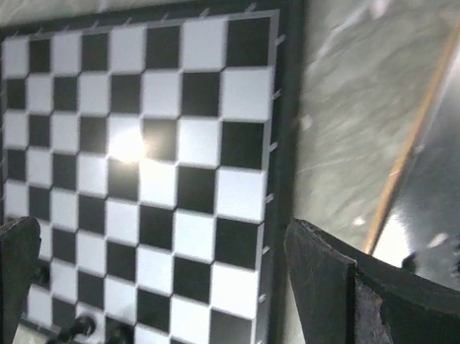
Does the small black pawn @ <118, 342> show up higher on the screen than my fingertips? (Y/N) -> N
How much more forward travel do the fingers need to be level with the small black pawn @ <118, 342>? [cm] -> 3.5
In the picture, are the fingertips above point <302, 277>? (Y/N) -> Y
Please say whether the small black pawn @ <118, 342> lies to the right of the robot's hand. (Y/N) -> N
